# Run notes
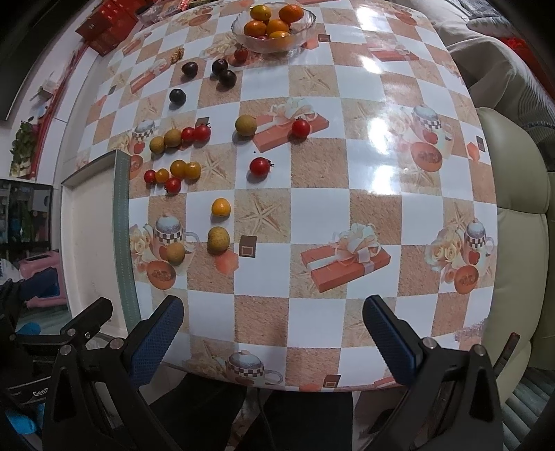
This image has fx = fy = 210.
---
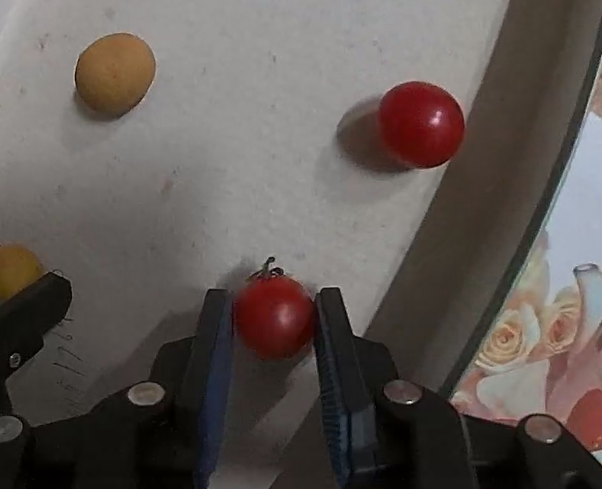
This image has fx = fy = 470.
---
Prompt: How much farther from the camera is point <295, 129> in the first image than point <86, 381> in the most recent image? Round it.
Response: 6 cm

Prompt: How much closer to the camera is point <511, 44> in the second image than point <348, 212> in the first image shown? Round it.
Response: 11 cm

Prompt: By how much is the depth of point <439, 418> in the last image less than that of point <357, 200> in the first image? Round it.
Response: 15 cm

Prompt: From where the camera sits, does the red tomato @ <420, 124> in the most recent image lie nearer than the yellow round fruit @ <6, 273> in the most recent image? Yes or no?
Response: Yes

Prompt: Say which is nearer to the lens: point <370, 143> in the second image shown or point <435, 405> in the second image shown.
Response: Point <435, 405> in the second image shown

